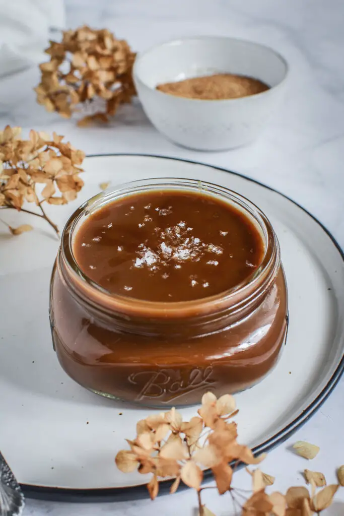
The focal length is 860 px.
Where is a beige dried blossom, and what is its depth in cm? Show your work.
Pixel: (87, 73)
Edge pixels: (38, 98), (132, 52)
Size in pixels = sqrt((132 - 38)**2 + (98 - 52)**2) = 105 px
Actual size ~ 6.6 cm
Depth = focal length * actual size / size in pixels = 860 * 6.6 / 105 = 54.1 cm
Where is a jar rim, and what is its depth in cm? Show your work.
Pixel: (167, 306)
Edge pixels: (62, 256), (277, 242)
Size in pixels = sqrt((277 - 62)**2 + (256 - 242)**2) = 215 px
Actual size ~ 8.5 cm
Depth = focal length * actual size / size in pixels = 860 * 8.5 / 215 = 34.0 cm
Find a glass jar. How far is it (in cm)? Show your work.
Pixel: (169, 329)
Edge pixels: (51, 327), (286, 317)
Size in pixels = sqrt((286 - 51)**2 + (327 - 317)**2) = 235 px
Actual size ~ 9.0 cm
Depth = focal length * actual size / size in pixels = 860 * 9.0 / 235 = 32.9 cm
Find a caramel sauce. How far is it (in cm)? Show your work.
Pixel: (167, 245)
Edge pixels: (73, 247), (262, 245)
Size in pixels = sqrt((262 - 73)**2 + (247 - 245)**2) = 189 px
Actual size ~ 7.7 cm
Depth = focal length * actual size / size in pixels = 860 * 7.7 / 189 = 35.0 cm
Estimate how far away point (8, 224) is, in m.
0.43
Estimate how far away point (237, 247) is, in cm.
35.1
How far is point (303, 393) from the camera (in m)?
0.34
